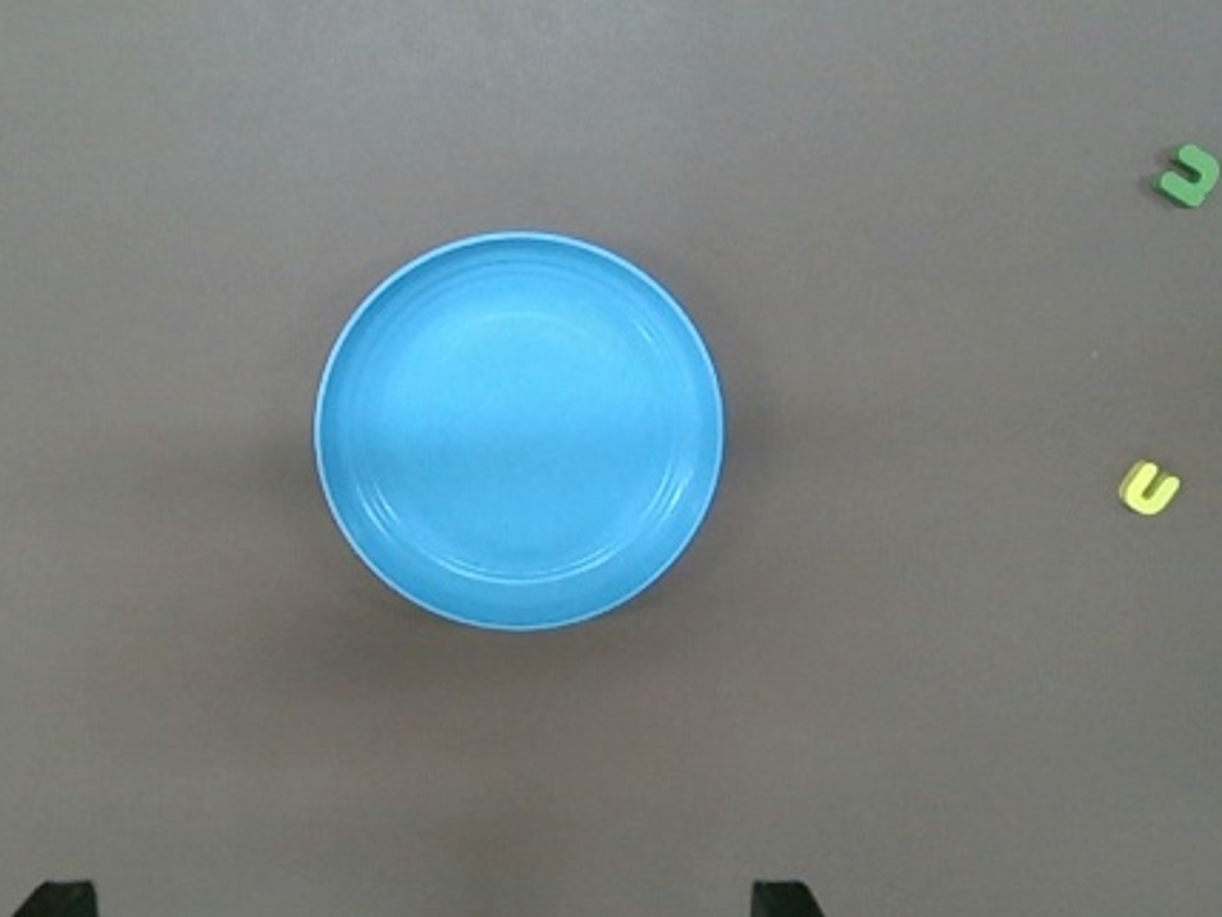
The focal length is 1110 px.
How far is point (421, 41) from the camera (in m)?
0.510
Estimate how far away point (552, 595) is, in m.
0.563
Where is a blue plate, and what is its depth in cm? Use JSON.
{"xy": [518, 401], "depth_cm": 54.9}
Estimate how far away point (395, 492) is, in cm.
55.8
